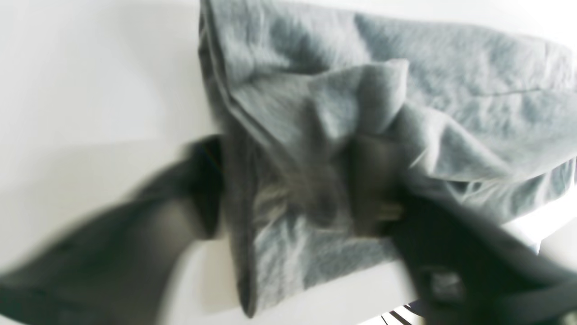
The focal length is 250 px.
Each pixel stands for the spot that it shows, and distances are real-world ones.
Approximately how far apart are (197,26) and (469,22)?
0.17 m

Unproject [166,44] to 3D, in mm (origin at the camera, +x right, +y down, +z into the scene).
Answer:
(-55, -52, 105)

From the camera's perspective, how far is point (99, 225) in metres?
0.06

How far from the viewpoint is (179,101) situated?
110mm

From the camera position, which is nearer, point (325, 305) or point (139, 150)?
point (139, 150)

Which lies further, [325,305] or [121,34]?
[325,305]

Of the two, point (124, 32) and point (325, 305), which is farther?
point (325, 305)

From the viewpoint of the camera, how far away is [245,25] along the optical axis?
0.331 ft

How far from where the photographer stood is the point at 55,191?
99 millimetres

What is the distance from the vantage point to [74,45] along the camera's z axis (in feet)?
0.31

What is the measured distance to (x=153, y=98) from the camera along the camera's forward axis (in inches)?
4.16

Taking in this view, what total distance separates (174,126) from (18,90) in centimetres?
5.5

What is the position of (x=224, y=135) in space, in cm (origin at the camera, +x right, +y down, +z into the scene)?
(-3.0, -1.3, 10.6)

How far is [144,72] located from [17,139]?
0.175 feet

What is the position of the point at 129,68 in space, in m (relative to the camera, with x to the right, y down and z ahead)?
(-0.068, -0.040, 0.101)

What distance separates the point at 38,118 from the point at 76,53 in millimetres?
29

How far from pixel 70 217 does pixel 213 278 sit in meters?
0.07

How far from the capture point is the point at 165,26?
4.09 inches

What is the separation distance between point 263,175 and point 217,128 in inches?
1.11

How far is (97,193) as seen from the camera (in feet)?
0.34

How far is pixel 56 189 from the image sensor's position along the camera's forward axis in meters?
0.10
